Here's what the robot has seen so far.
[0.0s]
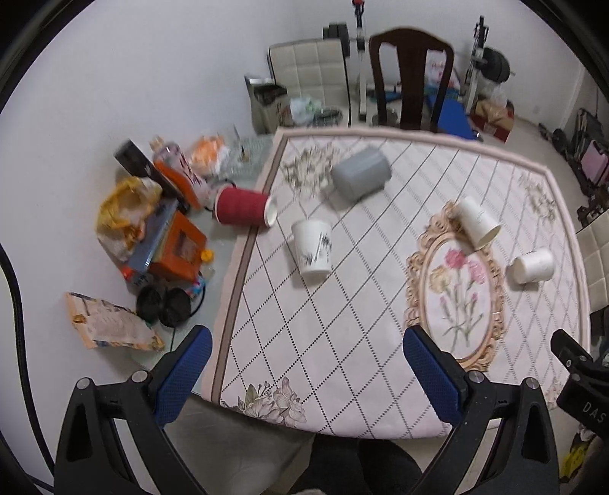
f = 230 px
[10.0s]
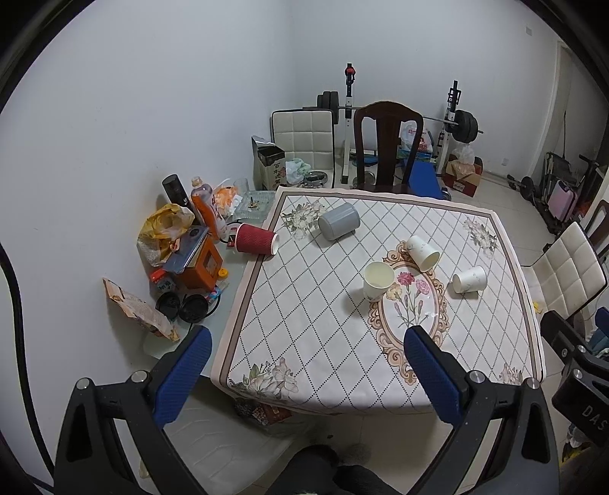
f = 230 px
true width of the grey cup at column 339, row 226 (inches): 3
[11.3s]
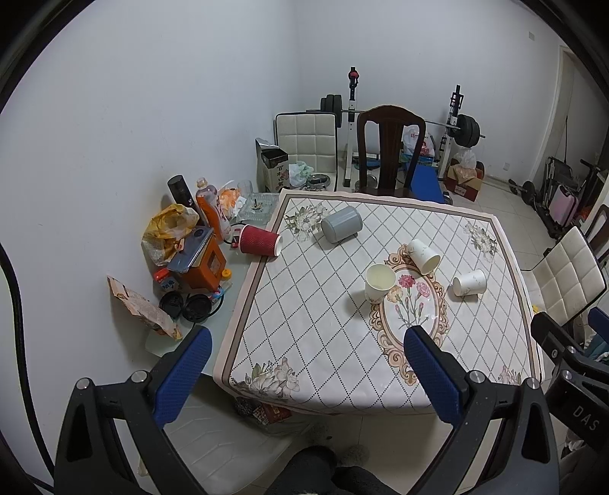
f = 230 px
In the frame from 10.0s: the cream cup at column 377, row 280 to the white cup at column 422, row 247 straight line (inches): 8
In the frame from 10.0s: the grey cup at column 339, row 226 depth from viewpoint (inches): 26
